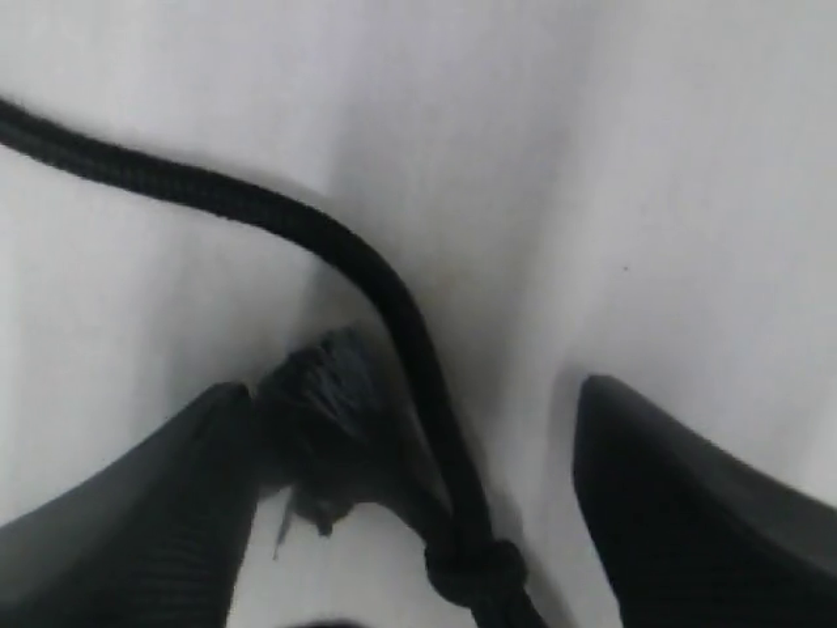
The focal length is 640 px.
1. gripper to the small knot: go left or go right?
right
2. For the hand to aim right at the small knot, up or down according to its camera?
down
